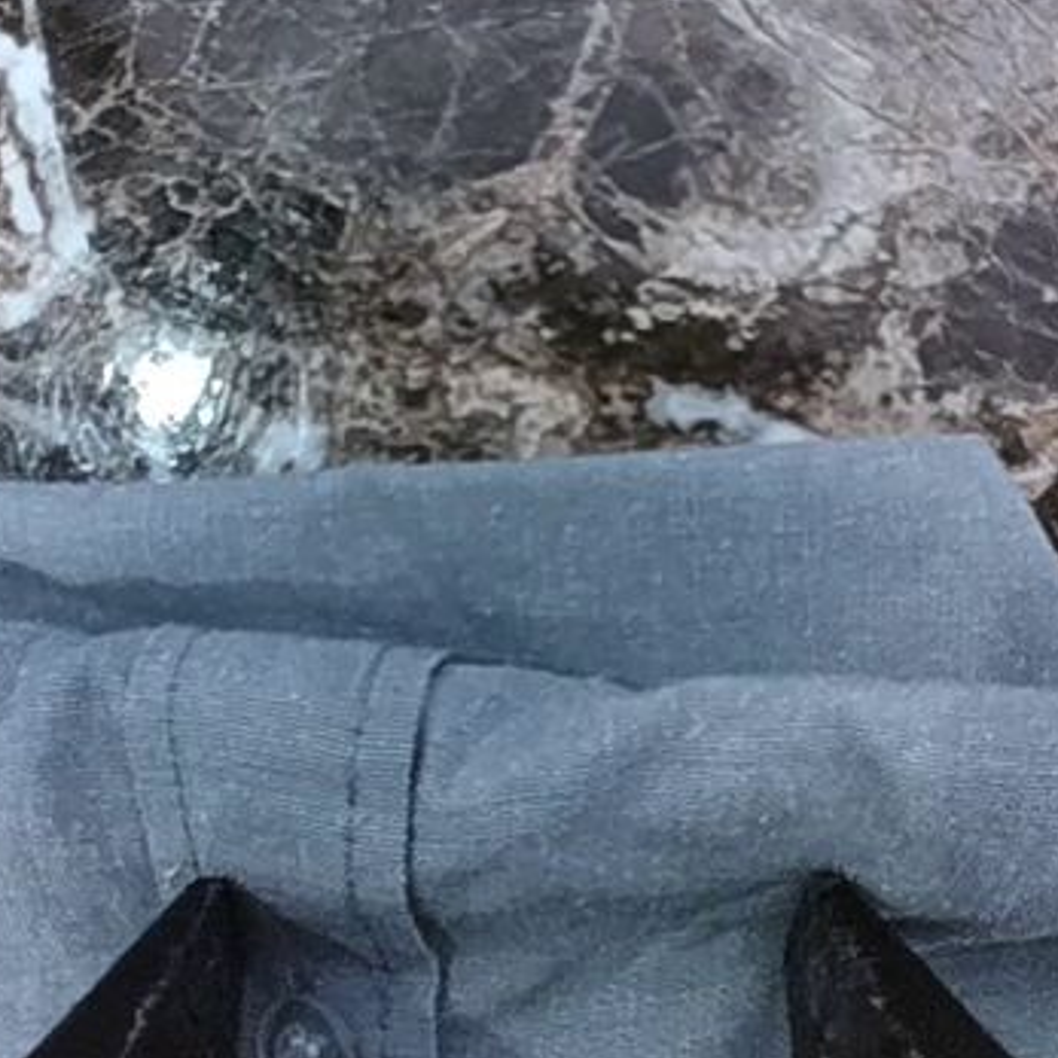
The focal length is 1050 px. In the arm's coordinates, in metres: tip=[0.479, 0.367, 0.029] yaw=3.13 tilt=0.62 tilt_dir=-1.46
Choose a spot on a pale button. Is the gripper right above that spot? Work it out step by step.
Pale button: at (297, 1056)
Going straight down, the gripper lands at: (515, 931)
Offset right in the picture: about -0.022 m
Offset up in the picture: about -0.014 m
Picture right, in the arm's axes = (cos(yaw), sin(yaw)) = (cos(3.13), sin(3.13)) = (-1.000, 0.012)
Picture up, in the arm's axes = (-sin(yaw), cos(yaw)) = (-0.012, -1.000)
Move = offset right * picture right + offset up * picture up = -0.022 * (-1.000, 0.012) + (-0.014) * (-0.012, -1.000) = (0.022, 0.014) m
Target = tip + move = (0.479, 0.367) + (0.022, 0.014) = (0.501, 0.381) m
Distance to move = sqrt(0.022^2 + 0.014^2) = 0.026 m
Lined up (within 0.02 m)? 0.026 >= 0.02, so no
